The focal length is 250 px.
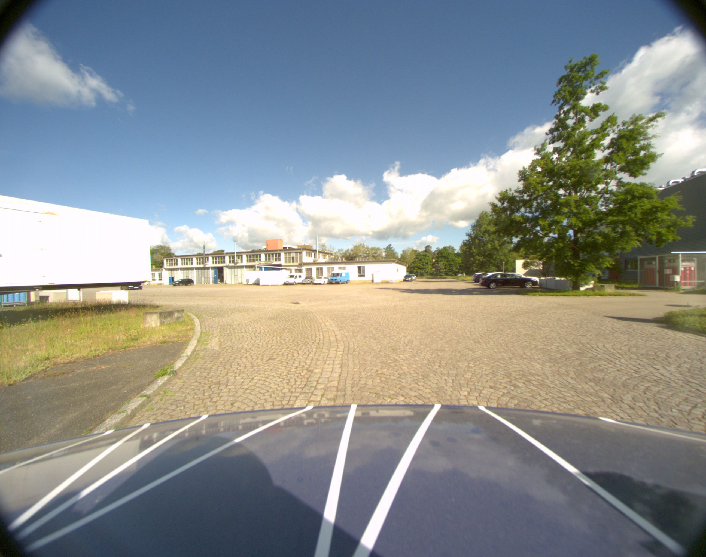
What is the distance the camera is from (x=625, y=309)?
30.8 feet

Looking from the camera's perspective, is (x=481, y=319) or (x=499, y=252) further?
(x=499, y=252)

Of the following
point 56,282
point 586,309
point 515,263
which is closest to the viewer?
point 56,282

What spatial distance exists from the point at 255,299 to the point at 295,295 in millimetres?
3173

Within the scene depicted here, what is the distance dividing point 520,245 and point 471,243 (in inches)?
1116

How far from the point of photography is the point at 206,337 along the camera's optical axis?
23.3 ft

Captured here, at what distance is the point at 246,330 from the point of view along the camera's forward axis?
8.01 meters

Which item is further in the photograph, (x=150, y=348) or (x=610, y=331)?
(x=610, y=331)

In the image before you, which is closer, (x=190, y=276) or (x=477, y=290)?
(x=477, y=290)

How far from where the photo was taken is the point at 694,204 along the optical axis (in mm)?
20029

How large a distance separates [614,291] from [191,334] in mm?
21731

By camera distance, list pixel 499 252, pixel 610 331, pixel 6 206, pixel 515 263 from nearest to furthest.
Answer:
pixel 610 331 < pixel 6 206 < pixel 499 252 < pixel 515 263

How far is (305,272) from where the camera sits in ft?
168

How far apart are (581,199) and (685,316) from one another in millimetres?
9382

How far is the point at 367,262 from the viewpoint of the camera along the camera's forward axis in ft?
155

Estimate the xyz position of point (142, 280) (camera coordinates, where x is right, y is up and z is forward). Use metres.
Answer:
(-8.32, 0.02, 9.72)

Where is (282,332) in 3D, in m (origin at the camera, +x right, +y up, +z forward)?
(-2.21, -1.58, 7.61)

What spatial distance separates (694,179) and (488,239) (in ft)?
68.4

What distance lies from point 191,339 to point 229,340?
974 millimetres

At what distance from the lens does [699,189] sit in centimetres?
1963

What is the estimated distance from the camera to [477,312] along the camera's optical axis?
9.76 meters

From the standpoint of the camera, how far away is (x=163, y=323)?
750cm

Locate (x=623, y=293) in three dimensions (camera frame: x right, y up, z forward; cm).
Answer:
(1430, -67, 1320)
